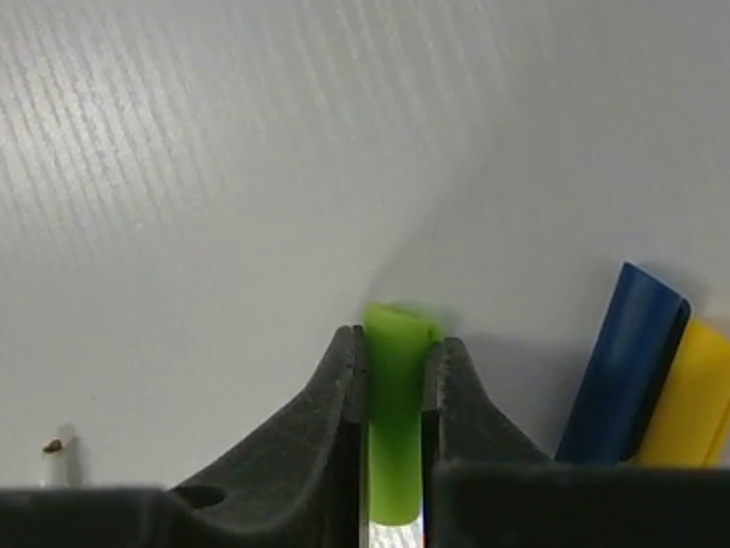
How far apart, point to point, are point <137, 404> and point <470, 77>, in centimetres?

9.5 centimetres

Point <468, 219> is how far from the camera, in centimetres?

14.6 centimetres

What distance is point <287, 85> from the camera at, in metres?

0.151 metres

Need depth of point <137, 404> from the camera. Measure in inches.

6.7 inches

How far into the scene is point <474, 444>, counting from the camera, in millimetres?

91 millimetres

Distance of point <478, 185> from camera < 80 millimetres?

no

